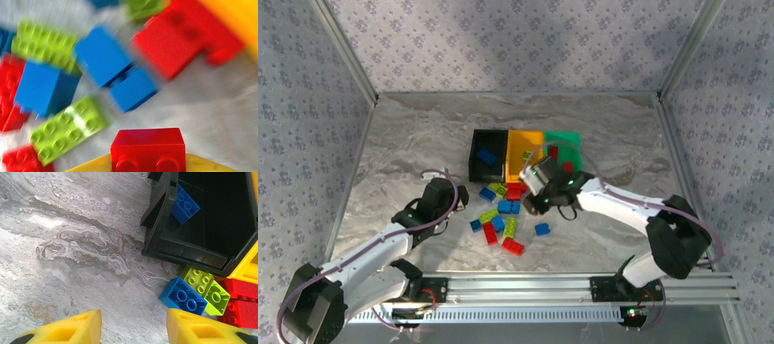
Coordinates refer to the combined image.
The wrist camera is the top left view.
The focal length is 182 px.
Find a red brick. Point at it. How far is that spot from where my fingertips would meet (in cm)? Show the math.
Where the fingertips would meet: pixel (149, 163), depth ~ 9.3 cm
Red brick: pixel (147, 161), depth ~ 7.4 cm
Ahead = object depth - fingertip depth = 7.4 - 9.3 = -1.9 cm
Right of the fingertips ~ -0.1 cm
Down from the fingertips ~ -0.8 cm
Total distance = sqrt(ahead**2 + right**2 + down**2) = sqrt((-1.9)**2 + (-0.1)**2 + (-0.8)**2) = 2.1 cm
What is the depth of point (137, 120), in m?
0.163
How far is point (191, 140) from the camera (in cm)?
15.5
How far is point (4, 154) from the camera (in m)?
0.159
